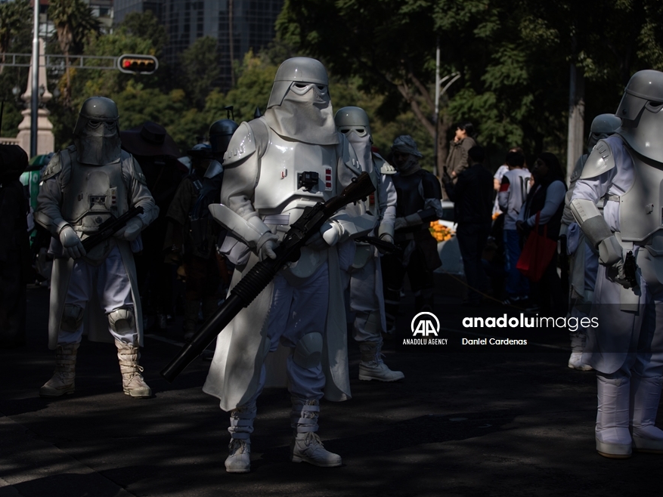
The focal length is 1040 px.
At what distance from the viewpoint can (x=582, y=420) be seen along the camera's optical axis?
6.63m

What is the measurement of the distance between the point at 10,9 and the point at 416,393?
60.4 m

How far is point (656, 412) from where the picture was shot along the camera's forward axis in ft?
19.9

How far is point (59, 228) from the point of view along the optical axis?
714cm

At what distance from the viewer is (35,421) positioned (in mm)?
6697

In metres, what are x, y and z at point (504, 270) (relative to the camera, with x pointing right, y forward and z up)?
(2.20, 13.22, -0.28)

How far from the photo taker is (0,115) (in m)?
9.60

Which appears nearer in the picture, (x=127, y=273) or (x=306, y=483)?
(x=306, y=483)

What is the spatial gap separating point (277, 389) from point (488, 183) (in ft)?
18.8

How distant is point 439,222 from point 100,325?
35.1 ft

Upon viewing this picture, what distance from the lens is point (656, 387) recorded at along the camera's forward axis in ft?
18.9

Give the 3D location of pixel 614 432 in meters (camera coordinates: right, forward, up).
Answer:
(1.55, 5.69, -1.01)

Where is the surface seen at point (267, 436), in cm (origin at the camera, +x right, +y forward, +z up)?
(-39, 628, -113)

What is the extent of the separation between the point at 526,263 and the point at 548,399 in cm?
359

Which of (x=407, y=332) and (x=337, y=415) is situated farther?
(x=407, y=332)

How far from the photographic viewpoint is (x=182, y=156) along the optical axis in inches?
510

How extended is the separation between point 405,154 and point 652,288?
442 centimetres

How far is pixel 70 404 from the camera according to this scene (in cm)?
721

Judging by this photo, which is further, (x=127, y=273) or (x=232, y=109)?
(x=232, y=109)

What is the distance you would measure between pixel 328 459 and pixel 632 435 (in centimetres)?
175

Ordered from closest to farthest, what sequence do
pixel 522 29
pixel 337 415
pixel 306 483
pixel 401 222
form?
pixel 306 483, pixel 337 415, pixel 401 222, pixel 522 29

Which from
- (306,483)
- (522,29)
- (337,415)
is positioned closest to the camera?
(306,483)

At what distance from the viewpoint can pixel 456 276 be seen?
48.1 ft
